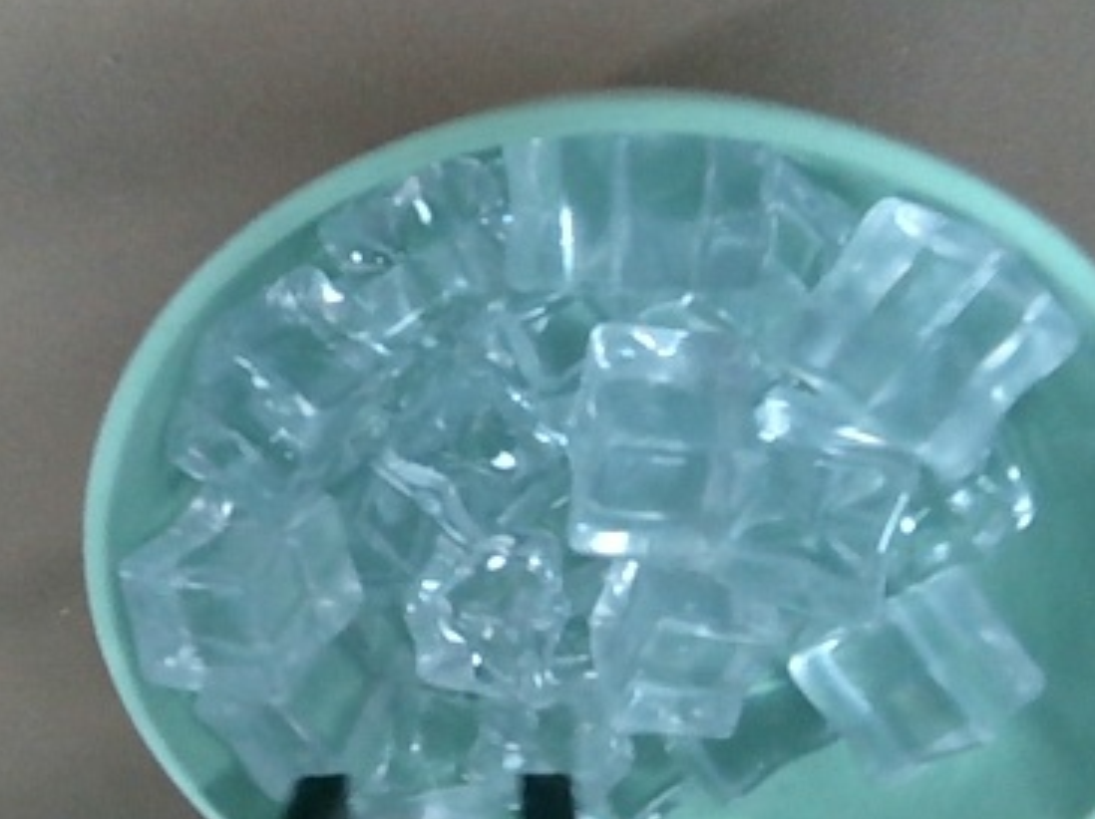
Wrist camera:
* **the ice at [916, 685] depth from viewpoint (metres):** 0.151
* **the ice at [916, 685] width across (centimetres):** 2.6
